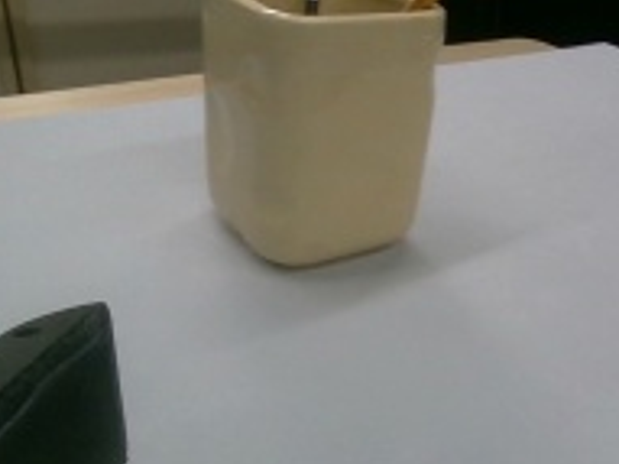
From the lens, the spot at x=66, y=134 is about 16.8 inches away.
The real-world distance between the spot at x=536, y=348 and the spot at x=241, y=40 is approximately 6.6 inches.
The distance between the lens and the spot at x=604, y=280 is 12.6 inches.
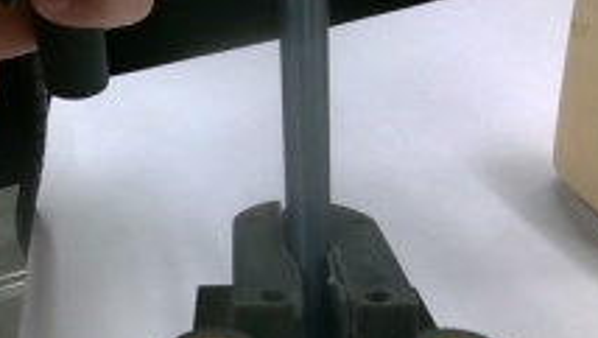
From the lens, the spot at x=454, y=166 is about 13.5 inches away.
The real-world distance between the spot at x=496, y=23 and the spot at x=398, y=152 is approximately 8.0 inches.
The distance between the lens and the spot at x=431, y=241 is 11.5 inches.
